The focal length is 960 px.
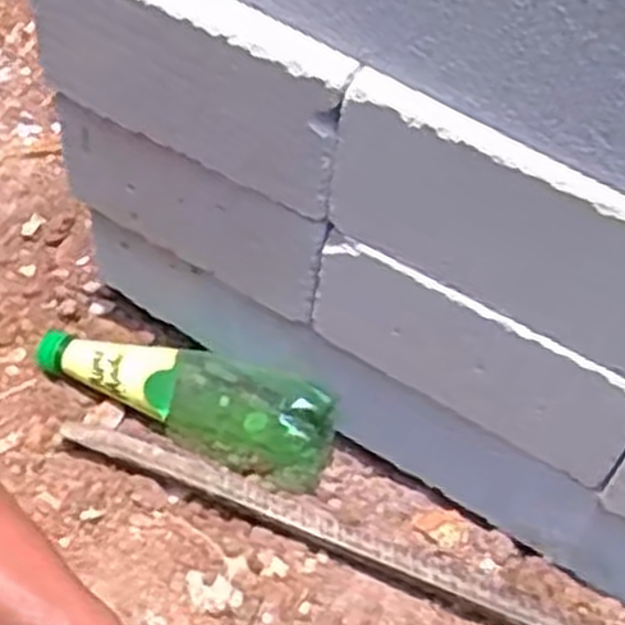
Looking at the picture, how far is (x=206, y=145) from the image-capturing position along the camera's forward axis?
53.1cm

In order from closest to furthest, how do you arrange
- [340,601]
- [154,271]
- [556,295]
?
[556,295]
[340,601]
[154,271]

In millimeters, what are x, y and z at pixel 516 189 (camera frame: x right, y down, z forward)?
(95, -57, 442)

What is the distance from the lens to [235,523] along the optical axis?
637mm

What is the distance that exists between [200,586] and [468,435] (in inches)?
7.43

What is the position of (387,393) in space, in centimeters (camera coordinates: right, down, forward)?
(4.8, 5.1, 61.0)

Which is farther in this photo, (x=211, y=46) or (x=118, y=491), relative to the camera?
(x=118, y=491)

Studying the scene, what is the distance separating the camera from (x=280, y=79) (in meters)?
0.472

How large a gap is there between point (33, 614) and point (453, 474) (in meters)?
0.366

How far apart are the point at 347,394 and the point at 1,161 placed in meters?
0.414

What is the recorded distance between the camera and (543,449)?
0.561 meters

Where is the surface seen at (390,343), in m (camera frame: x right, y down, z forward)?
(0.046, 0.018, 0.573)

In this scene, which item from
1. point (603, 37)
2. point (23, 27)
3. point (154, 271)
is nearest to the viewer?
point (603, 37)

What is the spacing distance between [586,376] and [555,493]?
0.361 ft

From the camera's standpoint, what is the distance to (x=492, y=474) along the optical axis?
1.996 feet

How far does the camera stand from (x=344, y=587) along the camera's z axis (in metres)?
0.616

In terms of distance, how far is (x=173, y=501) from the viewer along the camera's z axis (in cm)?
64.4

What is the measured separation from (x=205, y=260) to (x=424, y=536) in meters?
0.235

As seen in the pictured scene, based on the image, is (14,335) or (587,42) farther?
(14,335)

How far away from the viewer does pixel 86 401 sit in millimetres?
701

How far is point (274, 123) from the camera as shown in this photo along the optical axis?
49.3cm

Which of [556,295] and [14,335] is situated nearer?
[556,295]

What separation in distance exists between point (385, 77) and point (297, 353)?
0.757 feet
